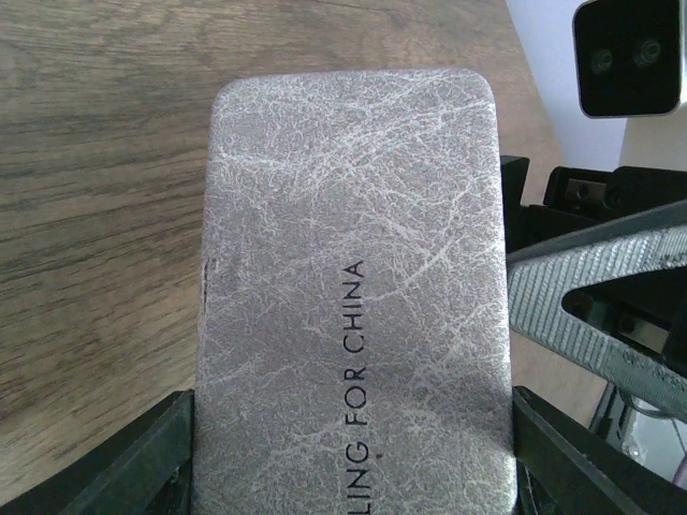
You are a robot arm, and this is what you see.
> the point at (398, 454) further than 120 millimetres from cam
No
> The point at (472, 329) — depth, in millimetres? Number only.
82
> is the camera less than 300 millimetres away from the point at (217, 44)
Yes
> Give the depth of the point at (592, 328) relative to the camera. Give it in millimetres. Number only.
99
